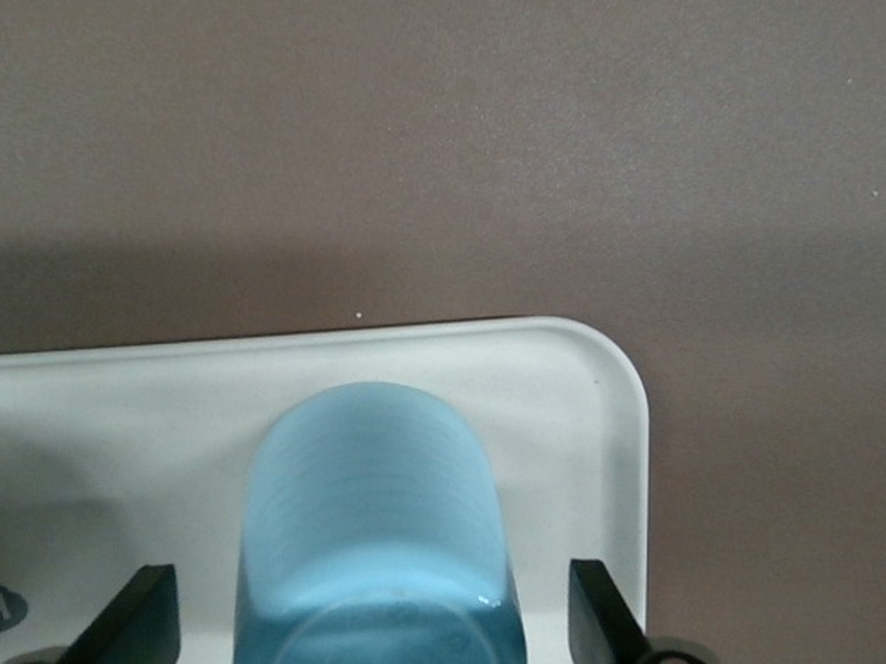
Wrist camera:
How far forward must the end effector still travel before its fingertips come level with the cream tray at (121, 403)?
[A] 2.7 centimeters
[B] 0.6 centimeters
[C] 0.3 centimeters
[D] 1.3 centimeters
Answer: A
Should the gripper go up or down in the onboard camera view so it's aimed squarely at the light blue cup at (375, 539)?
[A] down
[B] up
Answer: B
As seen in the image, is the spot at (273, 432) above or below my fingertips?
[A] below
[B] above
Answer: B
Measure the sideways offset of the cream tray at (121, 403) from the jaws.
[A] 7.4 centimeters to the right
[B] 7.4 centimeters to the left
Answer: B
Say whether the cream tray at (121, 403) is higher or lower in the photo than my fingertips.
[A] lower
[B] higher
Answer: B
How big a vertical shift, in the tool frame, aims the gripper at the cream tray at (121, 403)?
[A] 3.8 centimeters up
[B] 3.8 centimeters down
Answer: A
